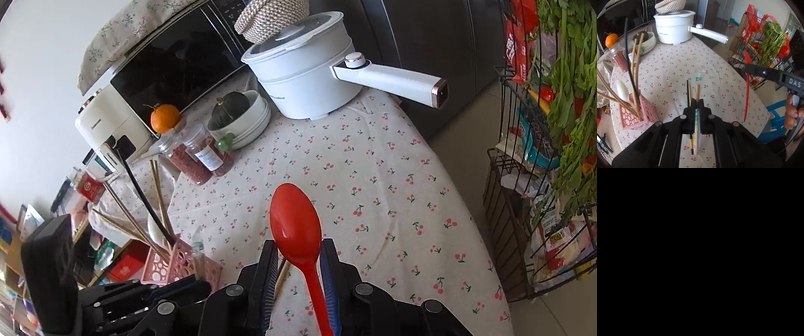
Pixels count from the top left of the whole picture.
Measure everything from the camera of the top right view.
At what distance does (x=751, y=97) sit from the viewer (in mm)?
266

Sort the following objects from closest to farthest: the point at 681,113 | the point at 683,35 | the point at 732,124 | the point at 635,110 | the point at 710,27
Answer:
the point at 732,124 < the point at 635,110 < the point at 681,113 < the point at 683,35 < the point at 710,27

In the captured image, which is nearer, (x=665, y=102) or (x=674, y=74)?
(x=665, y=102)

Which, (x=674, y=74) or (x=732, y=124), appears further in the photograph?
(x=674, y=74)

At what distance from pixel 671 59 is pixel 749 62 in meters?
0.313

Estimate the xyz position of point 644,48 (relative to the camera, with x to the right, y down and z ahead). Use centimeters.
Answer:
(-24.6, -15.0, 28.9)

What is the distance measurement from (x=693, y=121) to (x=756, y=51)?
0.433 metres

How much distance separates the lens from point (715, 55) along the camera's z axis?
0.392 m

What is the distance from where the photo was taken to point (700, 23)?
18.23 inches

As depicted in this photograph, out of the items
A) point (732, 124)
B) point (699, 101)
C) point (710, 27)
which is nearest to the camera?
point (732, 124)

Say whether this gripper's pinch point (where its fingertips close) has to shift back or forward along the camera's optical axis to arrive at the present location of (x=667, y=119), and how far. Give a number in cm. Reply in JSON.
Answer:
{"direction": "forward", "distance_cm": 7.3}

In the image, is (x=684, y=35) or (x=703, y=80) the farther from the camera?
(x=684, y=35)

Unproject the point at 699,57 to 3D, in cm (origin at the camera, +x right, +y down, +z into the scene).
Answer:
(1.1, -11.5, 36.9)

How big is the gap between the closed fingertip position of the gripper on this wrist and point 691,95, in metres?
0.129

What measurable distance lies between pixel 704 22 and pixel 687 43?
0.227m

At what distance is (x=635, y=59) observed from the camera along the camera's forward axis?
266 millimetres

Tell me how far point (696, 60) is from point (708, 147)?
341 millimetres

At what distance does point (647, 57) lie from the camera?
0.331 m

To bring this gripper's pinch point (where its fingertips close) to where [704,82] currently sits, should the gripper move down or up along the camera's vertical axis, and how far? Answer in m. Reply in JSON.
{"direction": "up", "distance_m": 0.031}

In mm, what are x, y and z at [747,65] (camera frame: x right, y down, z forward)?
(89, -29, 119)

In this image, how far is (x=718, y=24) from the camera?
0.645m

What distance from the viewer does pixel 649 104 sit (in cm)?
18.7

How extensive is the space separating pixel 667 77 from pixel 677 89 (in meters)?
0.066

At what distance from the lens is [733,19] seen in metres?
1.632

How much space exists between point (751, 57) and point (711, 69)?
0.830ft

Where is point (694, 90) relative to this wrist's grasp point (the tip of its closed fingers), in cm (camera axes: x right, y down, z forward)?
(-0.7, -0.2, 13.9)

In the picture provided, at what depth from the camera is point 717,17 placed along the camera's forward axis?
547 millimetres
